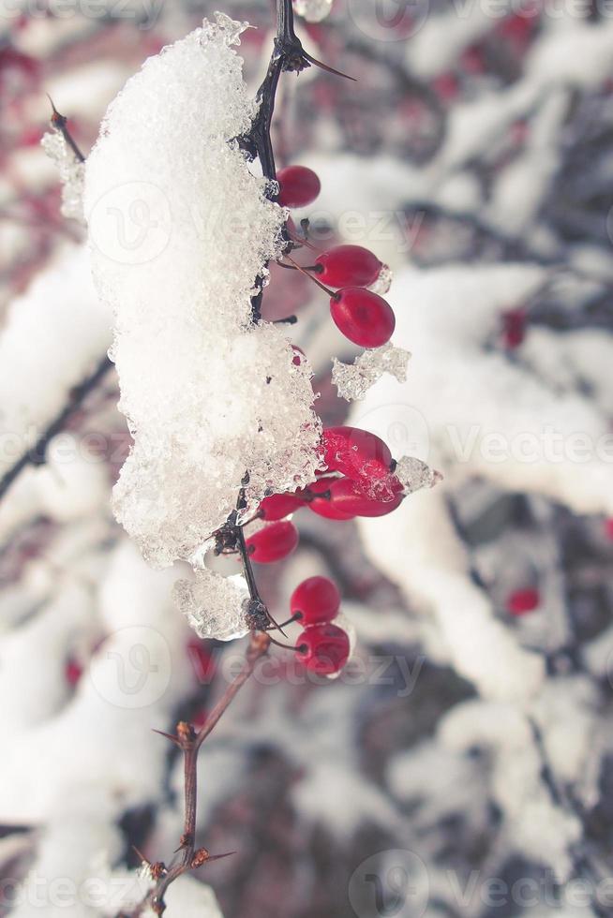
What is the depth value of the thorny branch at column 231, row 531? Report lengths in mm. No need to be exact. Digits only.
105
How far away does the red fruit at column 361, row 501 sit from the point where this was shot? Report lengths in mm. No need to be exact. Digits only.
106
